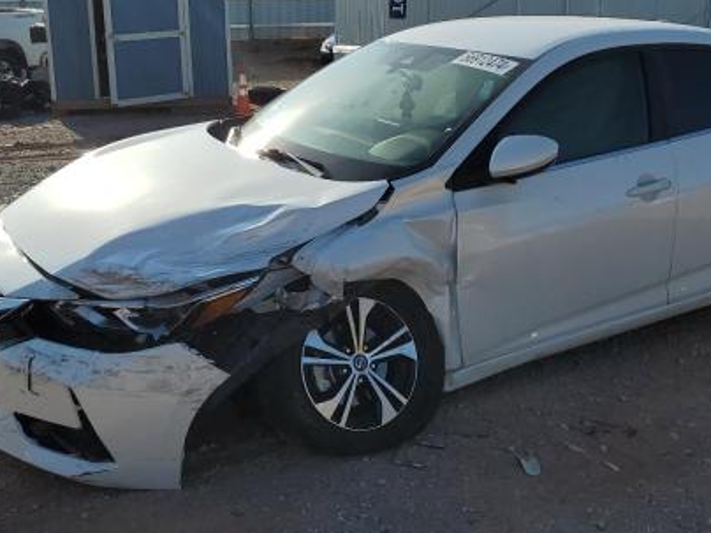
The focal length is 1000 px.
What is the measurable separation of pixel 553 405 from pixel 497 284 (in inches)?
25.2

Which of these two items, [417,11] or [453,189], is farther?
[417,11]

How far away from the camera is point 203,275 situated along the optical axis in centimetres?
329

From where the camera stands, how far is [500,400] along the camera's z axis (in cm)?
416

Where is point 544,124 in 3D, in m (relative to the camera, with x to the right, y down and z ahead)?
(0.78, -0.58, 4.03)

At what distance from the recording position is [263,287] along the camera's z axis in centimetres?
338

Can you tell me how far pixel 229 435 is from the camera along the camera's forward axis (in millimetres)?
3841

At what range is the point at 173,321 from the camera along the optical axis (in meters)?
3.26

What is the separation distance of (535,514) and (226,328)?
4.00ft

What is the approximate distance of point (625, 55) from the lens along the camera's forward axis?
437 cm

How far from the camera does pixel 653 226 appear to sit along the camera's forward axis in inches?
169

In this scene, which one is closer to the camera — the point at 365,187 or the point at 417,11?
the point at 365,187

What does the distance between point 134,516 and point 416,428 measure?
106cm

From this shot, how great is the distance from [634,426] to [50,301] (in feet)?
7.49

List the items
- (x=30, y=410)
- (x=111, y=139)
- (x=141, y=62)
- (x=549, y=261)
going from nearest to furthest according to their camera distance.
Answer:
(x=30, y=410) < (x=549, y=261) < (x=111, y=139) < (x=141, y=62)

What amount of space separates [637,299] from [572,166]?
29.0 inches

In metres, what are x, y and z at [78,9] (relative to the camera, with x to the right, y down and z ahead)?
(-4.06, -3.78, 14.82)

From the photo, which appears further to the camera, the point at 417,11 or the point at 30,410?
the point at 417,11

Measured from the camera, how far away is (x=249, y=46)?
2647cm

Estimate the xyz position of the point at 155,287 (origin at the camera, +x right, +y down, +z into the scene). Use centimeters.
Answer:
(-64, 7, 325)

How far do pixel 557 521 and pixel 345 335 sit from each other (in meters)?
0.96

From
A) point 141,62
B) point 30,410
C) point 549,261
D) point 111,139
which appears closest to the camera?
point 30,410

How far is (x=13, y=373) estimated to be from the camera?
328cm
